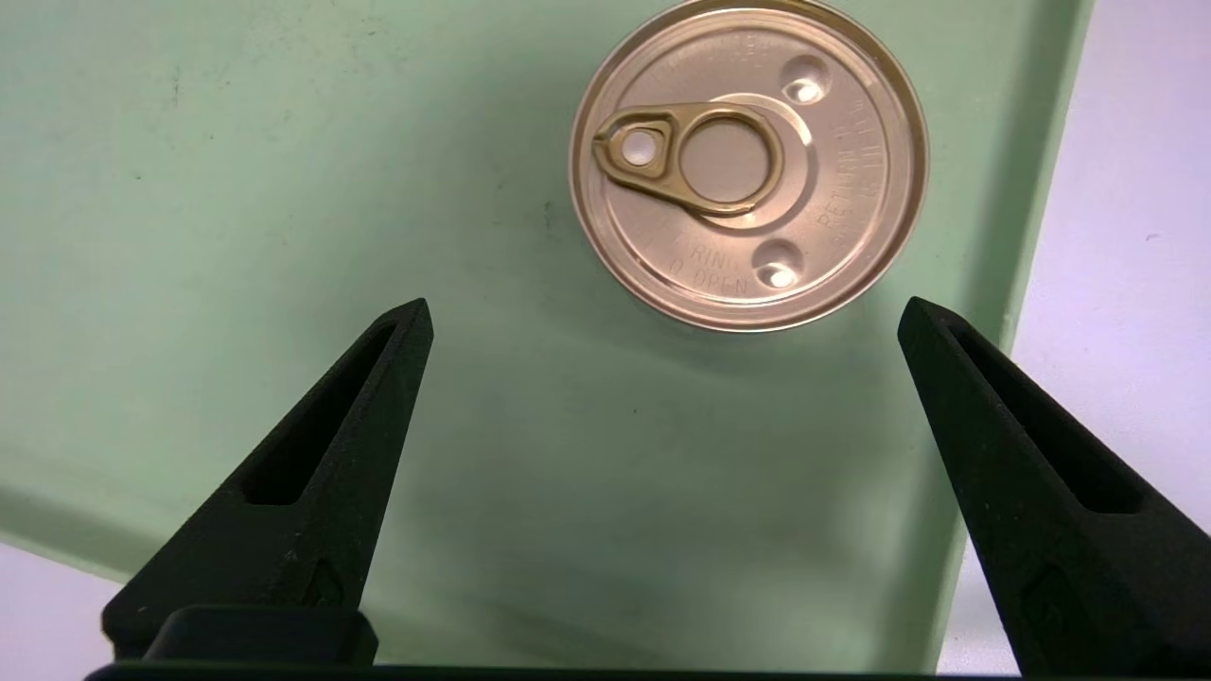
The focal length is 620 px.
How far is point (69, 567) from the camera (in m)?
0.161
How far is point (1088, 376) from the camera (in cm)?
14.2
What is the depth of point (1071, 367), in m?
0.143
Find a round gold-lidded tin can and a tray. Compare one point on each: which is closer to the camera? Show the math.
Round gold-lidded tin can: at (750, 148), depth ≈ 11.7 cm
Tray: at (284, 168), depth ≈ 16.4 cm
Depths: 11.7 < 16.4
Answer: round gold-lidded tin can
